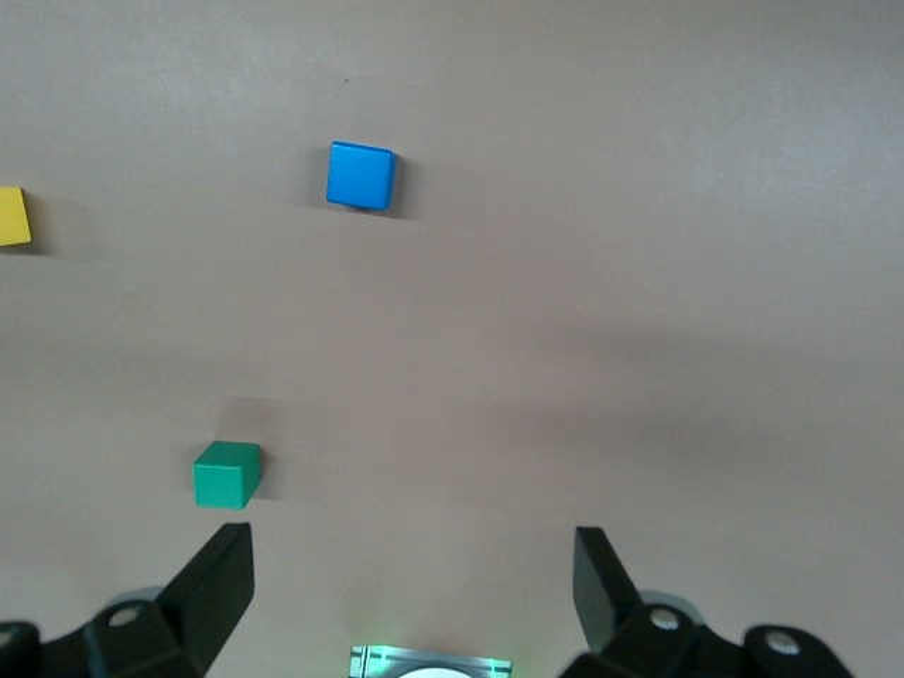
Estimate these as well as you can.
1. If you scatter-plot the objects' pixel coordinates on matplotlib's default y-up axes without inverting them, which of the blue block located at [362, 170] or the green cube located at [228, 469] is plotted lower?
the blue block
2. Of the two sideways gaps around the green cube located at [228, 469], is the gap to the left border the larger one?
no
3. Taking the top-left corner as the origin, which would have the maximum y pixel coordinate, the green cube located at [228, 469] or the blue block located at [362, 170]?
the green cube
